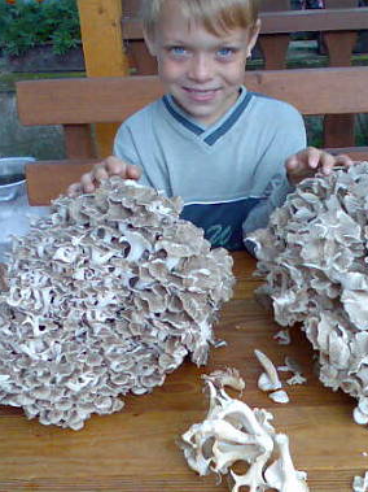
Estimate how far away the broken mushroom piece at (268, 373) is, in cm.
114.8
